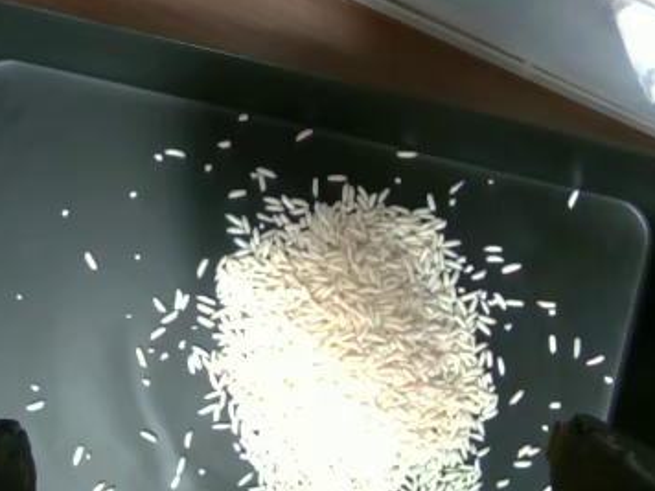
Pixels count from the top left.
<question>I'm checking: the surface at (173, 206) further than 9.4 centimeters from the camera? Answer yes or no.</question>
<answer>Yes</answer>
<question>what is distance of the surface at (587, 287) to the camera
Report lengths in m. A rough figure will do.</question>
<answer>Somewhere near 0.22 meters.</answer>
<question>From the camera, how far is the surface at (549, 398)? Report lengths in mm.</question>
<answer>Roughly 224 millimeters from the viewpoint.</answer>
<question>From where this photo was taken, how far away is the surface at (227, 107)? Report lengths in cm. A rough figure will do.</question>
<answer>The camera is 20 centimeters from the surface at (227, 107).</answer>
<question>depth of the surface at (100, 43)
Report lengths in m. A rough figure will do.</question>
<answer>0.18 meters from the camera.</answer>
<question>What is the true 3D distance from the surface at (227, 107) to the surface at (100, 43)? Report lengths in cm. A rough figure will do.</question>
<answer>Roughly 5 centimeters in a straight line.</answer>
